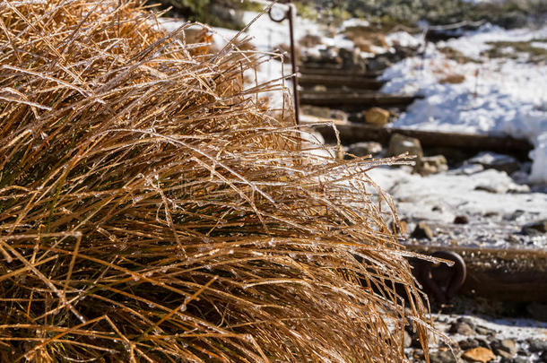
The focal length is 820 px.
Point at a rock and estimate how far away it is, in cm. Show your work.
Position in the image: (496, 161)
Opposite edges: (470, 159), (519, 166)
Size in pixels = √((519 - 470)² + (166 - 159)²) = 49 px
Physical size ≈ 25.9 cm
Distance = focal length · physical size / size in pixels = 820 · 25.9 / 49 = 433.4 cm
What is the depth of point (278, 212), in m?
2.080
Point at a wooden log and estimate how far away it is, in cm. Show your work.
Position in the image: (429, 139)
Opposite edges: (316, 128), (532, 148)
Size in pixels = √((532 - 316)² + (148 - 128)²) = 217 px
Physical size ≈ 117.6 cm
Distance = focal length · physical size / size in pixels = 820 · 117.6 / 217 = 444.4 cm
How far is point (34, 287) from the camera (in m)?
1.980
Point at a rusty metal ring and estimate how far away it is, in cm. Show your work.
Position in the image: (452, 277)
Opposite edges: (436, 298), (455, 252)
Size in pixels = √((455 - 436)² + (298 - 252)²) = 50 px
Physical size ≈ 16.0 cm
Distance = focal length · physical size / size in pixels = 820 · 16.0 / 50 = 262.4 cm
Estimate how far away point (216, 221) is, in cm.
206.8
